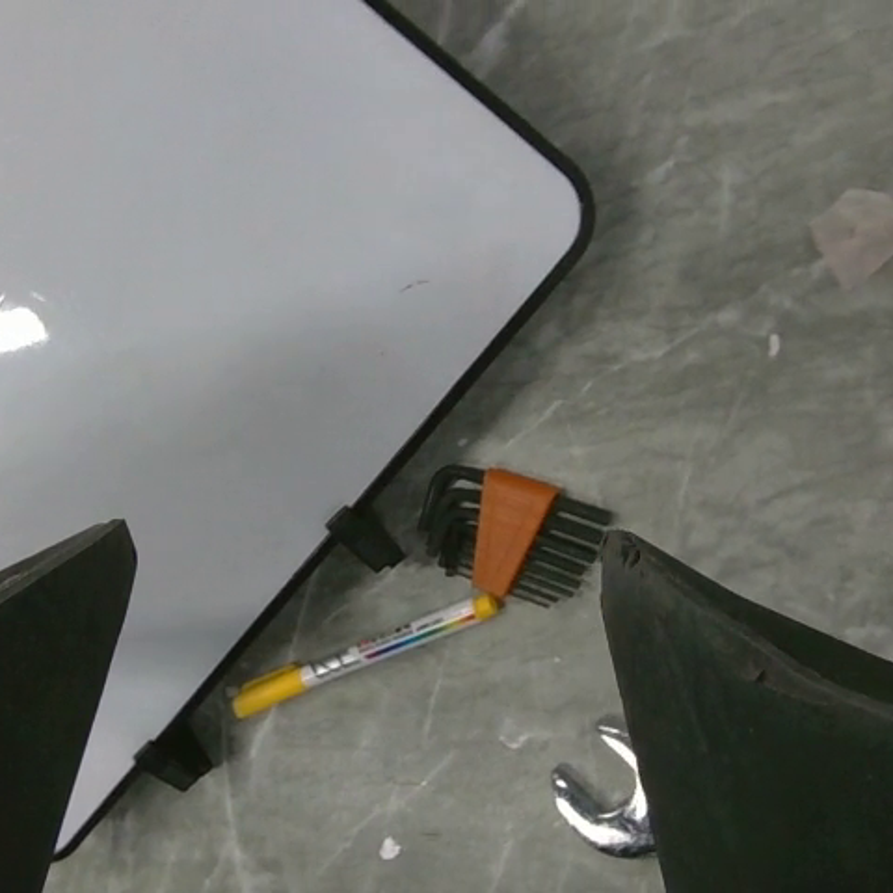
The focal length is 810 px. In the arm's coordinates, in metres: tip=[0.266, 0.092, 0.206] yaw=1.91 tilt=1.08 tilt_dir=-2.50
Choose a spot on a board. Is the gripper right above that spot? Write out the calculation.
Board: pixel (367, 540)
Where the gripper would land: (617, 546)
Error right in the picture ≈ -0.096 m
Error up in the picture ≈ 0.002 m
Picture right, in the arm's axes = (cos(yaw), sin(yaw)) = (cos(1.91), sin(1.91)) = (-0.333, 0.943)
Picture up, in the arm's axes = (-sin(yaw), cos(yaw)) = (-0.943, -0.333)
Move = error right × picture right + error up × picture up = -0.096 × (-0.333, 0.943) + 0.002 × (-0.943, -0.333) = (0.030, -0.091) m
Target = tip + move = (0.266, 0.092) + (0.030, -0.091) = (0.296, 0.001) m
Length of the move = √(0.030² + (-0.091)²) = 0.096 m
Lined up (within 0.02 m)? 0.096 ≥ 0.02, so no
